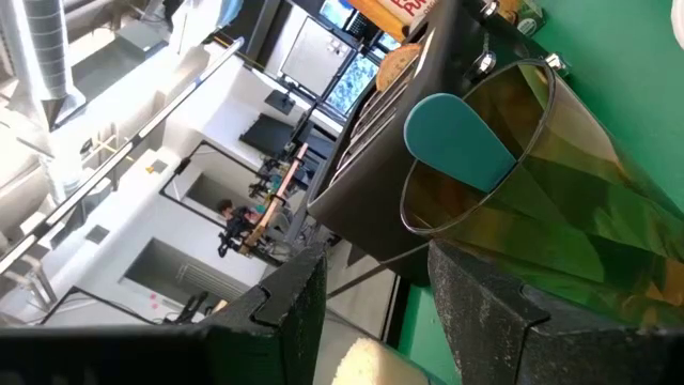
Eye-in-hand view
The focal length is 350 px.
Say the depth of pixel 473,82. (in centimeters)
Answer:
Its depth is about 25.0 centimeters.
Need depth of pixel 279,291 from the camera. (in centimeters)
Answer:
Somewhere near 7.1 centimeters.
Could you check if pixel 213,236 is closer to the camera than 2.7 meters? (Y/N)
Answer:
N.
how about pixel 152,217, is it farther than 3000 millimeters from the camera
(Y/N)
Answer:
Y.
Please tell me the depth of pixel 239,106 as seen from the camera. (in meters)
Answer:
The camera is 4.756 meters from pixel 239,106.
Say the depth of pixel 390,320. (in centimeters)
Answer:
That's 40.4 centimeters.
